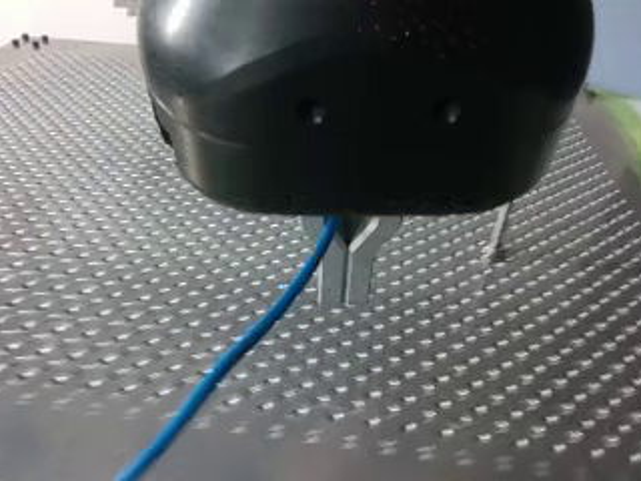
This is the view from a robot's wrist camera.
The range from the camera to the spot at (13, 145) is 23.3 in.
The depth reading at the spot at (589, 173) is 24.5 in.
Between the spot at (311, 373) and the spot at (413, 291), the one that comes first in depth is the spot at (311, 373).
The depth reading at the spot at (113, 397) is 13.1 in.
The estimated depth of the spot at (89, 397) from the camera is 13.1 in.
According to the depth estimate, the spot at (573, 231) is 20.7 in from the camera.
